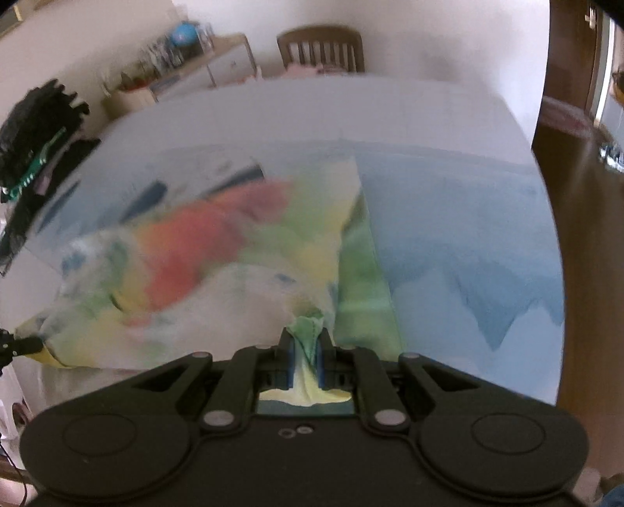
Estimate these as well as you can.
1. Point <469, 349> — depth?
It's about 18.9 cm away.
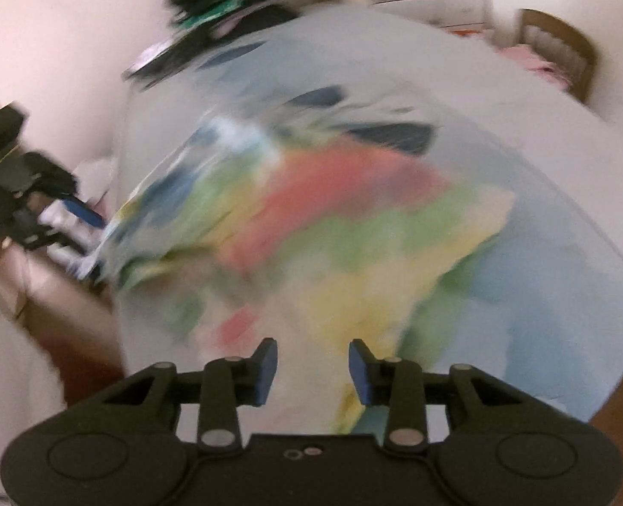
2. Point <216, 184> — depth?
It's about 39.7 cm away.
